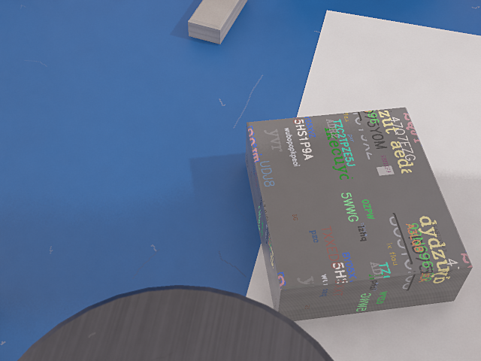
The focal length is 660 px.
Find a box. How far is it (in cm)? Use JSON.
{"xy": [351, 215], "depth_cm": 25.7}
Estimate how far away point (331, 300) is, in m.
0.249
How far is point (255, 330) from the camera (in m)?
0.117
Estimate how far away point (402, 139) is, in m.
0.282
